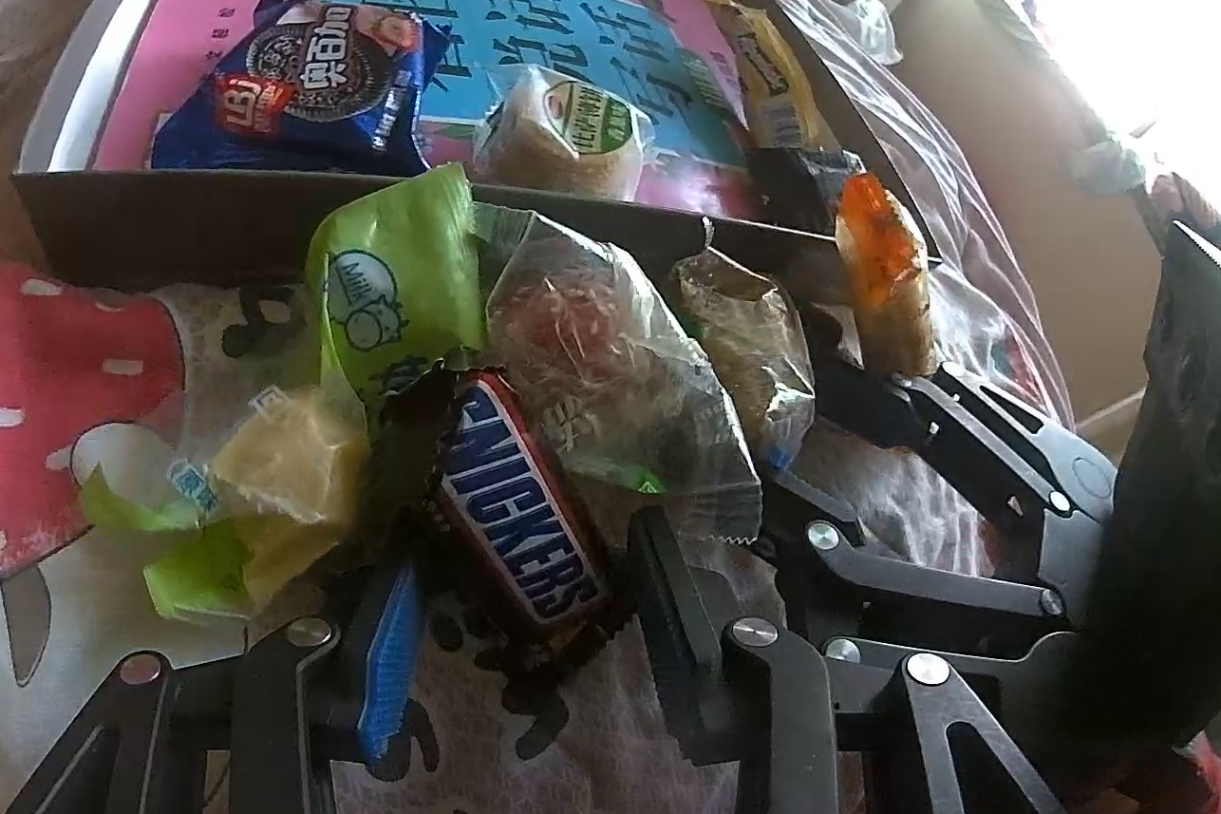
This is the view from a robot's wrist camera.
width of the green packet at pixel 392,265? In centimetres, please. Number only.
3.0

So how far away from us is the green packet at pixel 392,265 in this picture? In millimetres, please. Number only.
101

